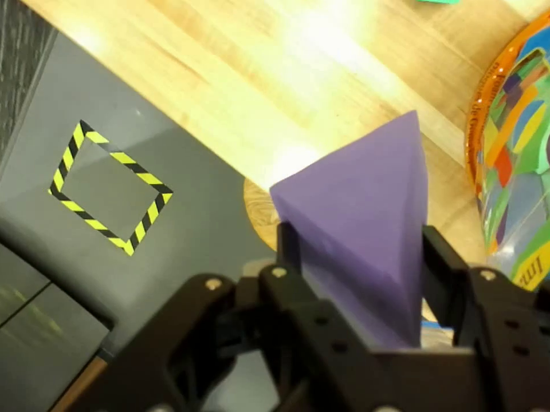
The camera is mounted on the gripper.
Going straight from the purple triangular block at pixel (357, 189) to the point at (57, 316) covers 2302 millimetres.
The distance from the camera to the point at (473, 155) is 424 millimetres.
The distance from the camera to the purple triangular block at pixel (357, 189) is 157 millimetres.
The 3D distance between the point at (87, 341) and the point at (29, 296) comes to 357 millimetres.
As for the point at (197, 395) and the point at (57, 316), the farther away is the point at (57, 316).
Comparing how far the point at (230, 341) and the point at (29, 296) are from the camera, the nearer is the point at (230, 341).
